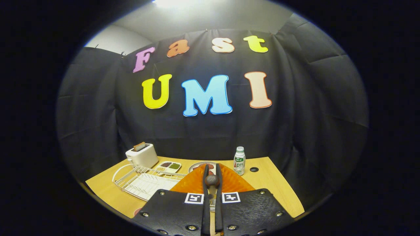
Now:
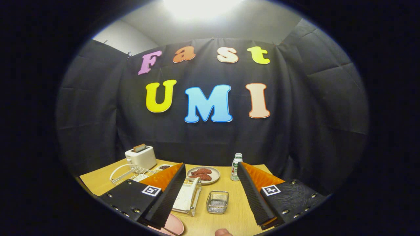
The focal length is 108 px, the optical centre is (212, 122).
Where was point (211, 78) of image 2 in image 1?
[207, 70]
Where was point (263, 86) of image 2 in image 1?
[263, 75]
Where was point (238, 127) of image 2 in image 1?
[239, 119]
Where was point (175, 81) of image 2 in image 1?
[170, 75]
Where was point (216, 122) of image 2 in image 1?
[215, 114]
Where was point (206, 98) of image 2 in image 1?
[204, 90]
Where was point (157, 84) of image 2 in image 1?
[153, 80]
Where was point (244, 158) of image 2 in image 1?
[246, 151]
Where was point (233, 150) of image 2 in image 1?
[236, 143]
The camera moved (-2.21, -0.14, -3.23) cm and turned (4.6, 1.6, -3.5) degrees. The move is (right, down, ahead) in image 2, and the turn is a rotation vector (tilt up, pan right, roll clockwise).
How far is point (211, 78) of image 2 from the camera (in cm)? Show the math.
In image 1: (207, 70)
Lens distortion: too large to triangulate
Depth ≈ 75.4 cm
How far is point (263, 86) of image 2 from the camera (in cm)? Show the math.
In image 1: (263, 75)
Lens distortion: too large to triangulate
Depth ≈ 71.1 cm
